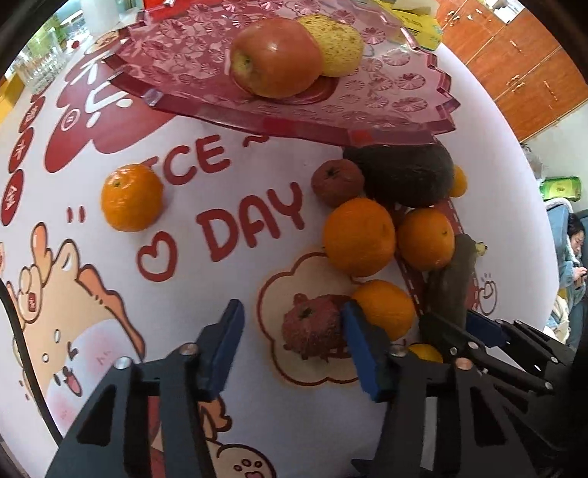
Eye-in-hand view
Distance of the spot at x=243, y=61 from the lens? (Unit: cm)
12.4
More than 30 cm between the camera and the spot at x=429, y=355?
no
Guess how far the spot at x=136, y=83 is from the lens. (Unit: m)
0.074
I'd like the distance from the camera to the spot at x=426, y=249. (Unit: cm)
13.1
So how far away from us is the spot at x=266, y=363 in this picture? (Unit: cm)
12.5
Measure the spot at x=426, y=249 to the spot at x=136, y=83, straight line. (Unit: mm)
188
